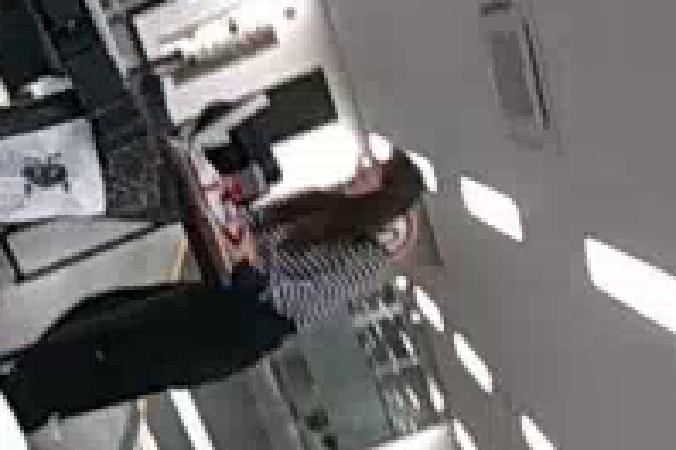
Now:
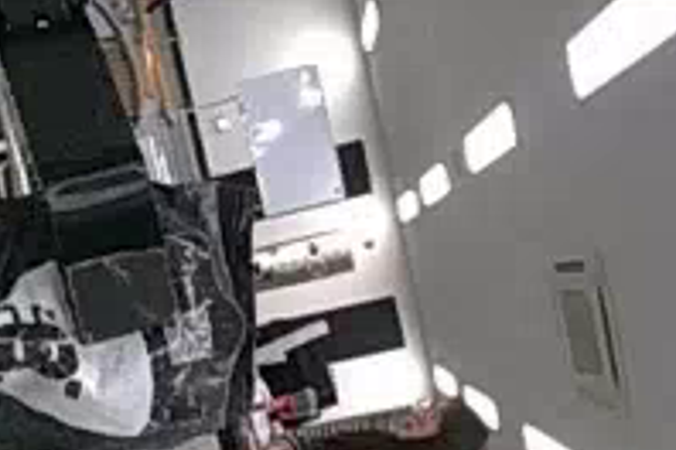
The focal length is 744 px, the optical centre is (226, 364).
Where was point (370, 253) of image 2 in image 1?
[292, 24]
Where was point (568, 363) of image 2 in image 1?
[497, 108]
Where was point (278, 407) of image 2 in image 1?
[229, 188]
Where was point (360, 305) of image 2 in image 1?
[289, 82]
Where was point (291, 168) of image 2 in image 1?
out of view
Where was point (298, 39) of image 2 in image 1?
out of view
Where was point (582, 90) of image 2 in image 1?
out of view
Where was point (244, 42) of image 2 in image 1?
out of view
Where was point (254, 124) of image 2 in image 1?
out of view
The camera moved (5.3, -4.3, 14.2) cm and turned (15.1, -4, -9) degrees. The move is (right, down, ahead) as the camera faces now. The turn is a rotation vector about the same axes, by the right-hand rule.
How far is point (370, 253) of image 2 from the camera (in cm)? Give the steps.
Same point in image 1: (292, 24)
Lens distortion: small
Corrected for the turn = (292, 24) rotated by (-15.1, 4, 9) degrees = (372, 254)
Parallax in x = 372 - 370 = 2 px, too small to triangulate
Depth by eye ~ 729.9 cm
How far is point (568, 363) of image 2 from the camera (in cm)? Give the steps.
Same point in image 1: (497, 108)
Lens distortion: small
Corrected for the turn = (497, 108) rotated by (-15.1, 4, 9) degrees = (565, 356)
Parallax in y = 356 - 363 = -7 px, too small to triangulate
Depth by eye ~ 464.6 cm
